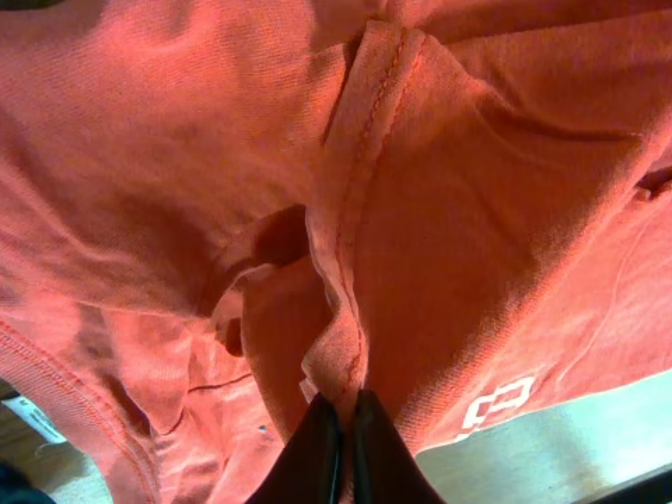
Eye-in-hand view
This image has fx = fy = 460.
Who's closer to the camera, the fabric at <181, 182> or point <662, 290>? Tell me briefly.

The nearer one is the fabric at <181, 182>.

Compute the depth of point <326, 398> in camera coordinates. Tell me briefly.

Point <326, 398> sits about 0.088 meters away.

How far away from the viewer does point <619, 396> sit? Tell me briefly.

About 0.299 meters.

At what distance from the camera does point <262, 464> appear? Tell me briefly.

I'd estimate 0.221 meters.

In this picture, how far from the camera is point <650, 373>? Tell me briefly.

0.254 meters, roughly.

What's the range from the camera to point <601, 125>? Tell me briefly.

Maybe 0.154 meters.

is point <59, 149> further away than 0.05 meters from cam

Yes.

